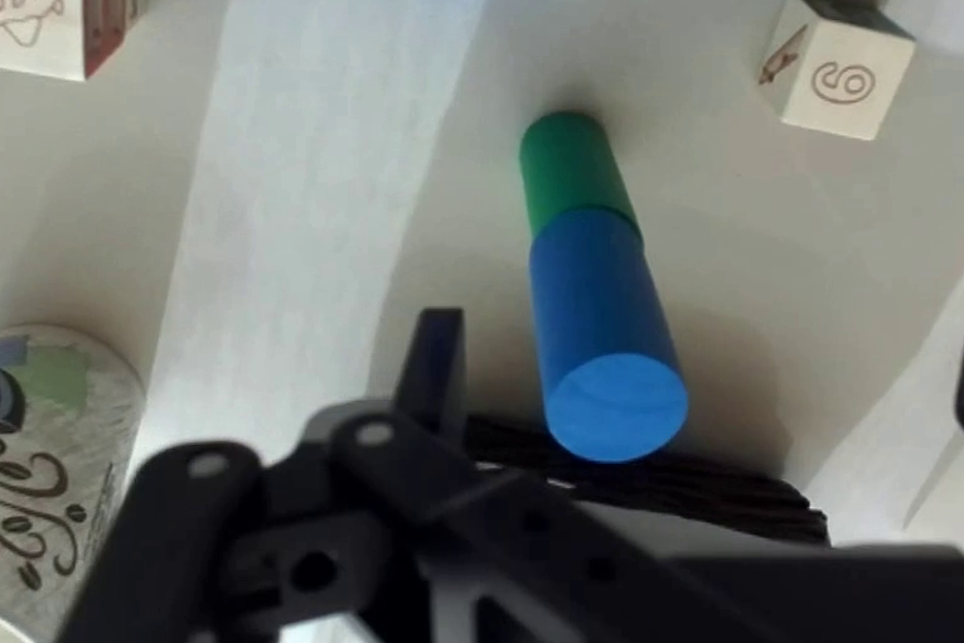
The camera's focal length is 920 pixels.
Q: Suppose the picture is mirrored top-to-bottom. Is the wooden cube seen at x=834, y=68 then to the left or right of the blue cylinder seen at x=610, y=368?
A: right
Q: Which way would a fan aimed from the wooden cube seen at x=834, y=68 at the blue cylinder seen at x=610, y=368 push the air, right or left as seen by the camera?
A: left
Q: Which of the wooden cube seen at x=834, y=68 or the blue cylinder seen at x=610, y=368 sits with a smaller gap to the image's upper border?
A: the wooden cube
